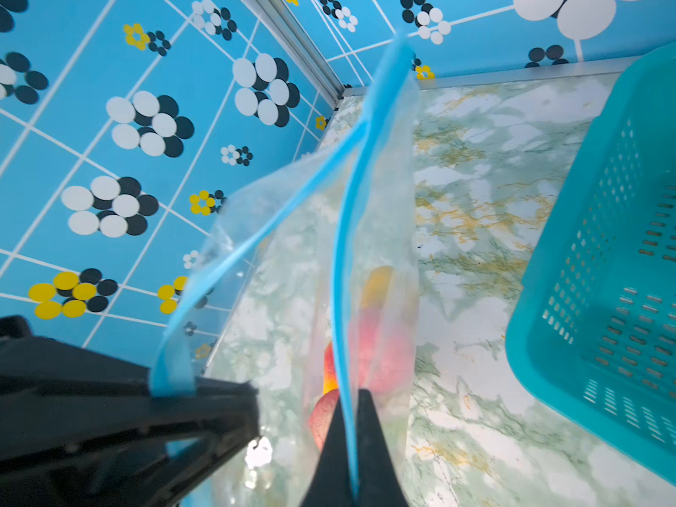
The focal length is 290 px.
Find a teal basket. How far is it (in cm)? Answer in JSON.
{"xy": [624, 335], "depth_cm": 24.9}
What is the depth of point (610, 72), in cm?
34.1
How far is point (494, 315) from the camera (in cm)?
30.9
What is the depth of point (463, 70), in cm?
46.4
